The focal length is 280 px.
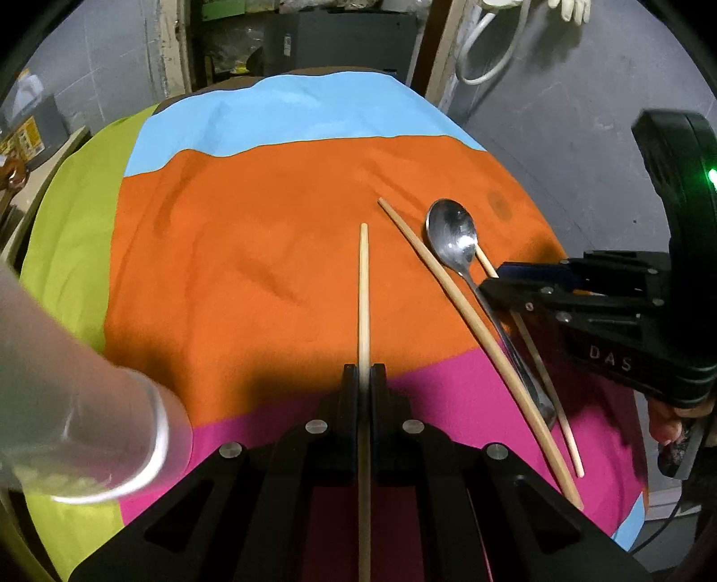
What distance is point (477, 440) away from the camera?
0.353 feet

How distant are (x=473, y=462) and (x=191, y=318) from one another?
0.134 meters

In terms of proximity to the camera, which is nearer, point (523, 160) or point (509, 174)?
point (509, 174)

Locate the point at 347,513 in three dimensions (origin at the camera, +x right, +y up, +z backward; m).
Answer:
(-0.005, -0.088, -0.090)

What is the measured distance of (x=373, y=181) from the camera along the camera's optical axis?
18.1 cm

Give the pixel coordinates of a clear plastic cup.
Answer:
[76, 403]

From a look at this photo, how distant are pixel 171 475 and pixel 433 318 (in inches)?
5.68

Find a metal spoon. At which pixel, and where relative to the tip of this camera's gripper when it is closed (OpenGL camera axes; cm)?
(453, 235), offset (5.6, 7.4, -2.3)

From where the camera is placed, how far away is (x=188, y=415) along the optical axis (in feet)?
0.322

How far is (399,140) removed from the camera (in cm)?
20.9

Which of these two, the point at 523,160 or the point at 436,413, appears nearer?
the point at 436,413

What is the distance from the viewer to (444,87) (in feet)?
1.975

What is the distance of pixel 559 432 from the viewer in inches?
4.65

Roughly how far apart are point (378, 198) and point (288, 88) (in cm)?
20.3

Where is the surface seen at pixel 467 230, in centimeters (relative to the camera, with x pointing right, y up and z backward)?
(6.6, 4.4, -15.6)

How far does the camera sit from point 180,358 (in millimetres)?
109

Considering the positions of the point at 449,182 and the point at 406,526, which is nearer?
the point at 406,526

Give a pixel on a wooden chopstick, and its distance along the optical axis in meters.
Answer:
(363, 287), 0.140 meters

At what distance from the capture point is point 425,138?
0.217 meters

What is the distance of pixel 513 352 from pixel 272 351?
12.6 centimetres
